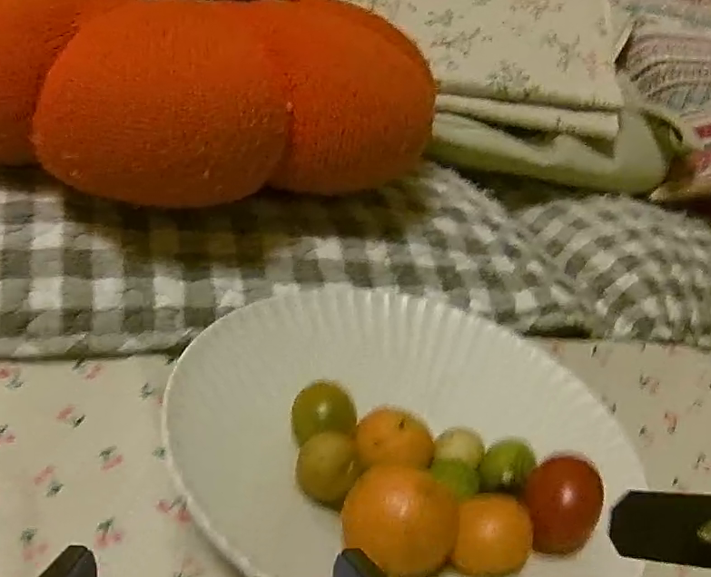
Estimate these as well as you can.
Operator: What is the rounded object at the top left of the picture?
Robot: An orange knitted cushion
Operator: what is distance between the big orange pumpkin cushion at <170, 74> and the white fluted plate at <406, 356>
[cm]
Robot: 18.3 centimeters
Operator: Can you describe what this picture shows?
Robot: Green, orange and red tomatoes sit on a white fluted plate on a cherry-patterned cloth, with a grey checked quilt, an orange cushion and folded fabric behind.
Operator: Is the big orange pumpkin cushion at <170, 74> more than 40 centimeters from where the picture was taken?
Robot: No
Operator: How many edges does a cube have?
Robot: Twelve edges
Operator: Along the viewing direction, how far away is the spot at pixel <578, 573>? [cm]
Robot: 24.0 centimeters
